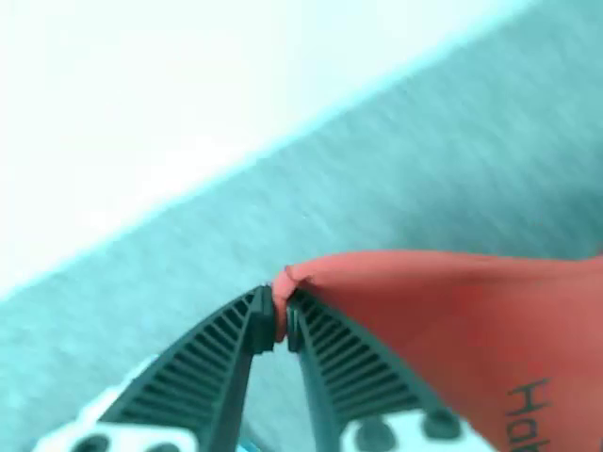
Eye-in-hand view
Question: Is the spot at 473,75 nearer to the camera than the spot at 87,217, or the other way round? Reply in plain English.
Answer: In the comparison between the spot at 87,217 and the spot at 473,75, the closer to the camera is the spot at 473,75.

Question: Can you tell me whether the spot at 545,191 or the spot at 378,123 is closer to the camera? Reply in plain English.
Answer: In the comparison between the spot at 545,191 and the spot at 378,123, the closer to the camera is the spot at 545,191.

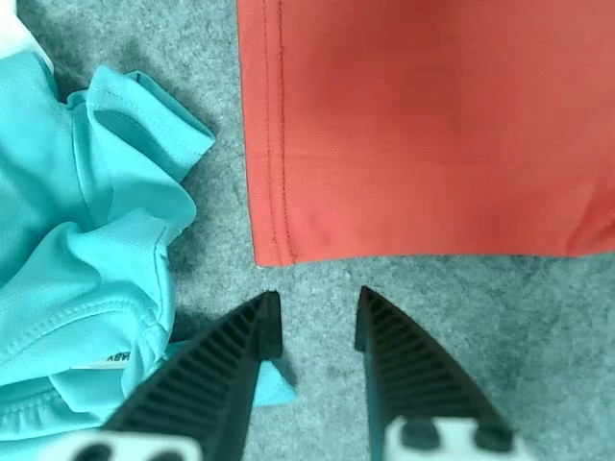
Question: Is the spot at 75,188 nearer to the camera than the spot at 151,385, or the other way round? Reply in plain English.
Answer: In the comparison between the spot at 151,385 and the spot at 75,188, the closer to the camera is the spot at 151,385.

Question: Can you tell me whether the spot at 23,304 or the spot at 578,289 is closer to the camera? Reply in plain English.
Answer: In the comparison between the spot at 23,304 and the spot at 578,289, the closer to the camera is the spot at 23,304.

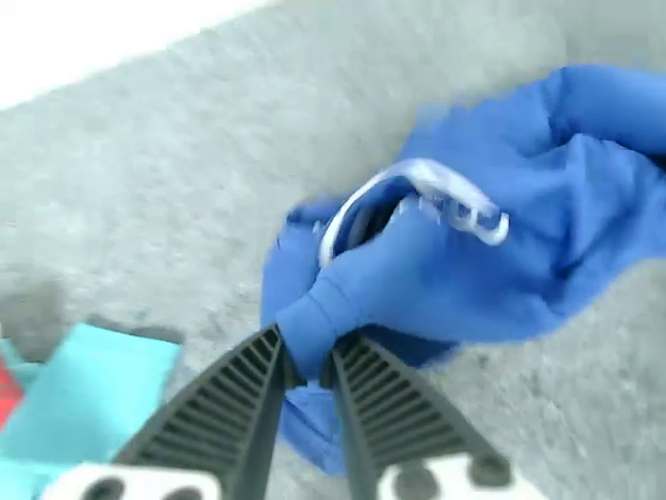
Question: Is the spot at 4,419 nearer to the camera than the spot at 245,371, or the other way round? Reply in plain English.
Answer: In the comparison between the spot at 245,371 and the spot at 4,419, the closer to the camera is the spot at 245,371.

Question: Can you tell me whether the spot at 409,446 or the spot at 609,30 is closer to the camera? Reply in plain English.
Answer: In the comparison between the spot at 409,446 and the spot at 609,30, the closer to the camera is the spot at 409,446.

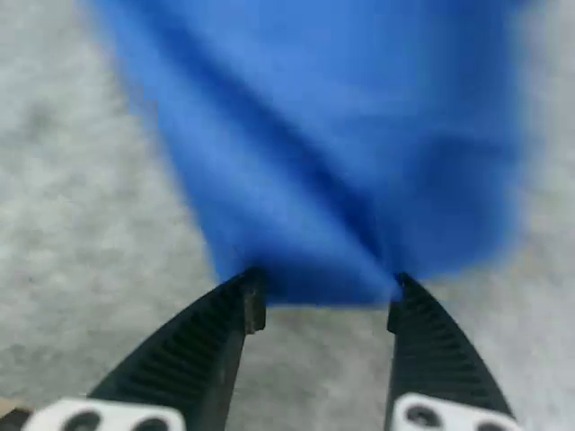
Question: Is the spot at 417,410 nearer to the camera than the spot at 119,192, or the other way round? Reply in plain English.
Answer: In the comparison between the spot at 119,192 and the spot at 417,410, the closer to the camera is the spot at 417,410.

